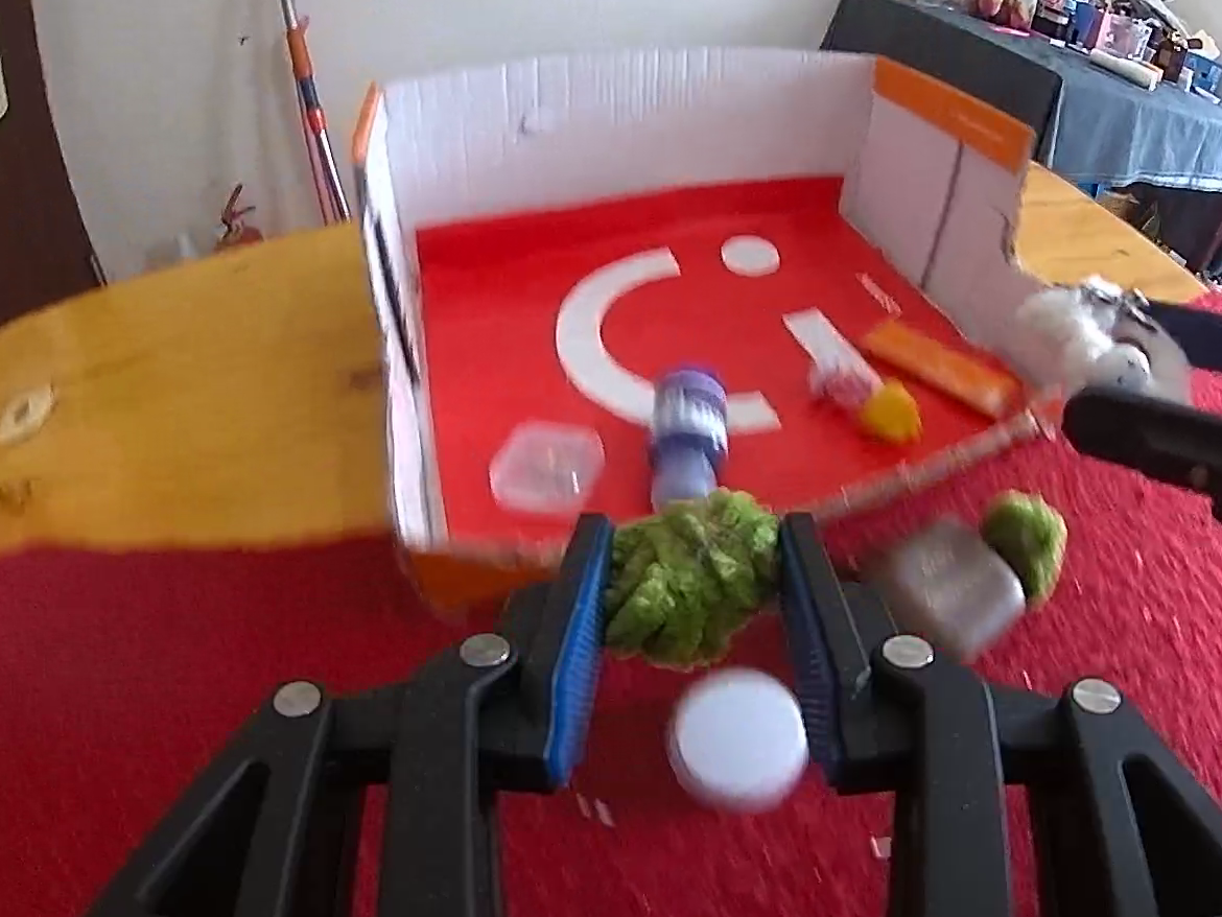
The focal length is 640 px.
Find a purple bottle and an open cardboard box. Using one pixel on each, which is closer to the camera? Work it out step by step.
Purple bottle: at (689, 435), depth ~ 21.0 cm
Open cardboard box: at (611, 106), depth ~ 30.8 cm
Compare the depths: 21.0 < 30.8
Closer: purple bottle
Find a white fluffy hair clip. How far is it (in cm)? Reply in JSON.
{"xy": [1071, 335], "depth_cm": 14.3}
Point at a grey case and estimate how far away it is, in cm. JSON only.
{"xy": [950, 586], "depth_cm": 18.6}
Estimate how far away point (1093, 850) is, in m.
0.041
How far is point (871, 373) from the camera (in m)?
0.281
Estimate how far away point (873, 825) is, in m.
0.143
